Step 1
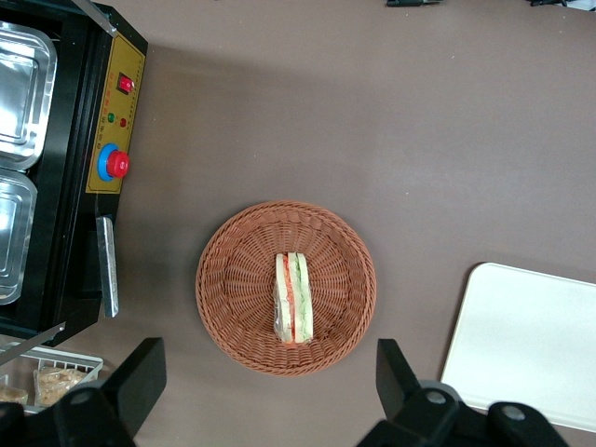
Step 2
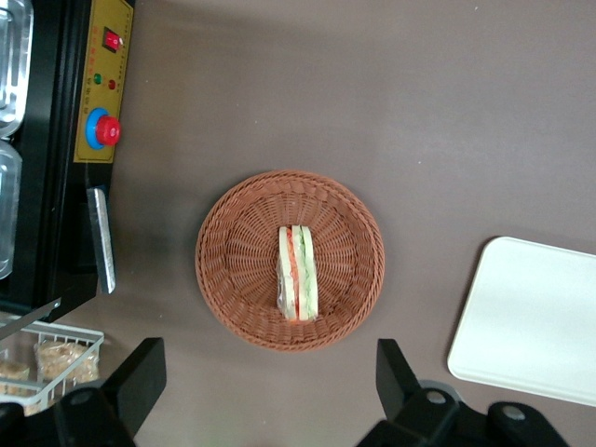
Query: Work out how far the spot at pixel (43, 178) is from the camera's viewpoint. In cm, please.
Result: 45.6 cm
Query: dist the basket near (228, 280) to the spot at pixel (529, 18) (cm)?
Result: 61.0 cm
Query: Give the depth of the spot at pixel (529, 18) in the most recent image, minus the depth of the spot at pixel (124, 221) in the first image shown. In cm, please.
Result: -10.8 cm
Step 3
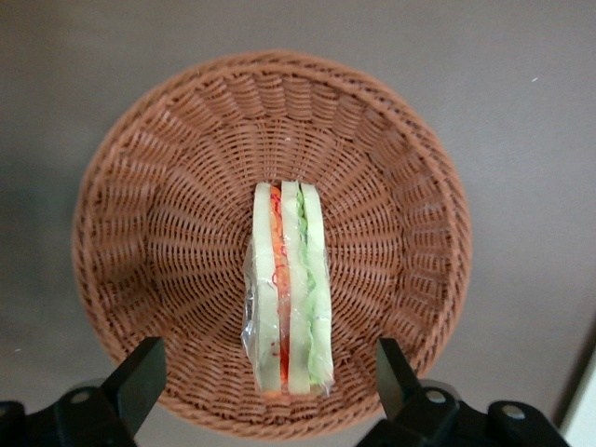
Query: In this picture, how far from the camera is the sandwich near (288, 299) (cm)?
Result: 22.8 cm
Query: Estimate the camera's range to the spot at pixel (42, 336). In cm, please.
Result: 33.2 cm
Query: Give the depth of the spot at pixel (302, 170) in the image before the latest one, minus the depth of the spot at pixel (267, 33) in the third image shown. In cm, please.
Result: 29.2 cm
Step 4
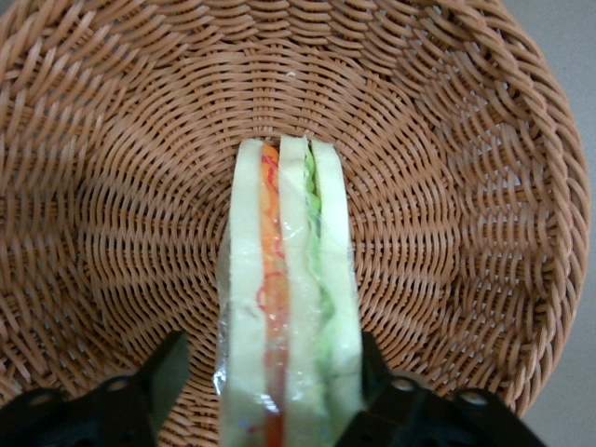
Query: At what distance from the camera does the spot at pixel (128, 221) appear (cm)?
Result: 20.3 cm
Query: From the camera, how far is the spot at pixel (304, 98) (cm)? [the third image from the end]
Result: 56.1 cm
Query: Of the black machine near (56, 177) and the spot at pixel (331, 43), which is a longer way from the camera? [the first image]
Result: the spot at pixel (331, 43)
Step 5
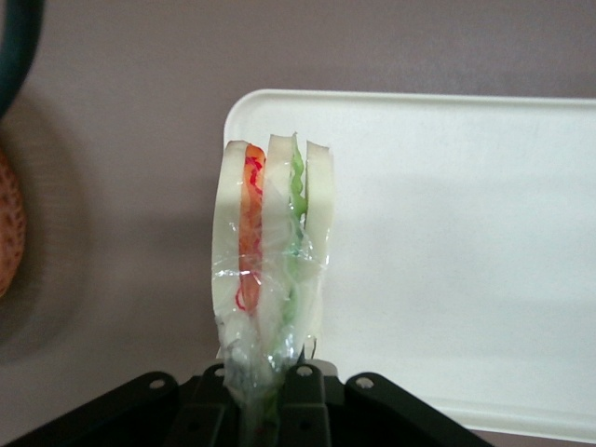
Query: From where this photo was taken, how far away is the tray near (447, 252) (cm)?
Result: 28.5 cm
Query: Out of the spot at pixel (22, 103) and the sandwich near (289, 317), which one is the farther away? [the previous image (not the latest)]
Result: the spot at pixel (22, 103)
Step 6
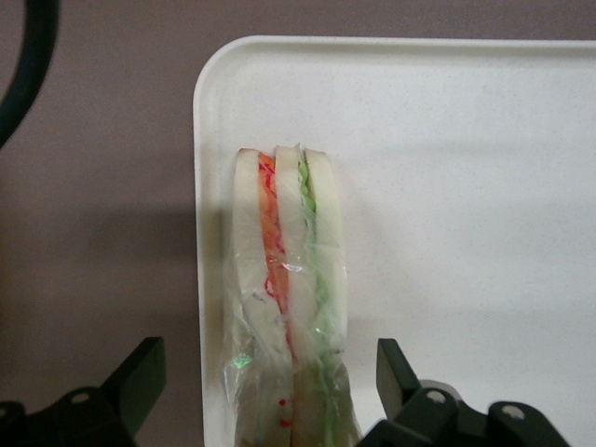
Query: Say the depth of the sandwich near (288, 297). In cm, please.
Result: 14.5 cm
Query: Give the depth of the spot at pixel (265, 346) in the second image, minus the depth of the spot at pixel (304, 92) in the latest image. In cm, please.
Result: 39.6 cm
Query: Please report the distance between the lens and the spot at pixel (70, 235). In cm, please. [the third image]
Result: 31.7 cm
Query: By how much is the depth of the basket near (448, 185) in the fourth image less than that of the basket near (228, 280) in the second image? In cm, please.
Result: 41.0 cm
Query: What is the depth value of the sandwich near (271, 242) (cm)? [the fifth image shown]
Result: 14.0 cm
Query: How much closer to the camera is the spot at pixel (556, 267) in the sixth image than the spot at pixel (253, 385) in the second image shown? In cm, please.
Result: 46.3 cm
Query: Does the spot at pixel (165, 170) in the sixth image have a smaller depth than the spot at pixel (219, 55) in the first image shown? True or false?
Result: true
